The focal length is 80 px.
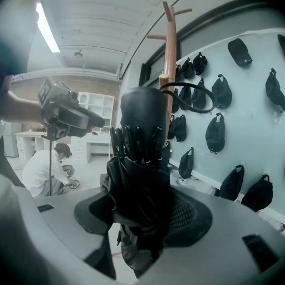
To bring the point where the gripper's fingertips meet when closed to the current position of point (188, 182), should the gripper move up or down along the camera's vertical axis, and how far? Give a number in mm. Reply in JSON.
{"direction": "down", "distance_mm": 451}

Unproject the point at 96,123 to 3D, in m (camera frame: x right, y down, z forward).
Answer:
(-0.121, -0.051, 0.204)

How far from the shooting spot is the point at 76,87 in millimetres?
1907

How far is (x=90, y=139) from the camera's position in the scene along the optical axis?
1.956m

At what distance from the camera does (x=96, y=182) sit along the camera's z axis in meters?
1.412

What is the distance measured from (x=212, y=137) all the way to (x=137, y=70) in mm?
2085

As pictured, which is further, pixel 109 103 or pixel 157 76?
pixel 109 103

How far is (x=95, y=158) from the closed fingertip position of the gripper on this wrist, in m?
2.689

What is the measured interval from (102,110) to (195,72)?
2.375m

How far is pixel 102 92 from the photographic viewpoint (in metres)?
2.298

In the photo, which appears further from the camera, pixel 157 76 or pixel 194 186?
pixel 157 76

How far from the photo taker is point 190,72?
2.027 feet

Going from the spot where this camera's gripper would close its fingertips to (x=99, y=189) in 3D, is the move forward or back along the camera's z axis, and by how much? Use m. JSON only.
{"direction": "back", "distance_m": 0.024}

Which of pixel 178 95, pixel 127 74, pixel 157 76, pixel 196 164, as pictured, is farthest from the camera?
pixel 127 74

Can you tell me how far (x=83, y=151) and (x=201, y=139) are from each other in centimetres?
235.7

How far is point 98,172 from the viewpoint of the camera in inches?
67.90

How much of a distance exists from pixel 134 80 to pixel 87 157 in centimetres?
221.8

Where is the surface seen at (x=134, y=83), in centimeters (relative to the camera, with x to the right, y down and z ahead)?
(-16.9, -132.5, 164.5)

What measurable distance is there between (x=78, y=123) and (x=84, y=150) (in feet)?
7.243

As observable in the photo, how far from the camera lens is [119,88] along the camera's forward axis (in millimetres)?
2486

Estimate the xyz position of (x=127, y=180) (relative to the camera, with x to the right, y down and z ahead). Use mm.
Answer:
(-16, 39, 83)

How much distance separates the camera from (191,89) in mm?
661

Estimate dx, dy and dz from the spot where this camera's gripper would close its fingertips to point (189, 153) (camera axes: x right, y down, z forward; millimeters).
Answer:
(418, 45, 581)

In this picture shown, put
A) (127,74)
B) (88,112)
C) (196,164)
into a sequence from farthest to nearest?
(127,74), (196,164), (88,112)

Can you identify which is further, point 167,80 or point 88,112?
point 88,112

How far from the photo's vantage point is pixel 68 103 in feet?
0.567

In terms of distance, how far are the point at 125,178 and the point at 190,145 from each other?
76.4 cm
